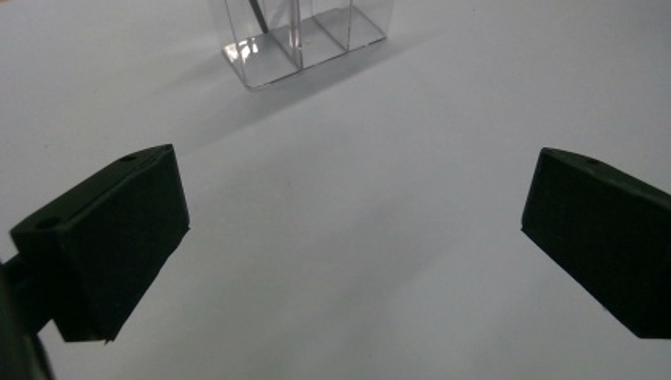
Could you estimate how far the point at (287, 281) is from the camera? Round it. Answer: 0.18 metres or so.
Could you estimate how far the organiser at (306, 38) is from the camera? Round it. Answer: 0.24 metres or so.
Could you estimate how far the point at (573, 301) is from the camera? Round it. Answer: 0.18 metres or so.
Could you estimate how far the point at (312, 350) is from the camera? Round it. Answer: 0.16 metres or so.
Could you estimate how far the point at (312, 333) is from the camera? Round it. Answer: 0.17 metres or so.
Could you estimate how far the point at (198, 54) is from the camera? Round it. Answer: 0.27 metres or so.
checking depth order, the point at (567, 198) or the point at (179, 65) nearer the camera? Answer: I'd say the point at (567, 198).
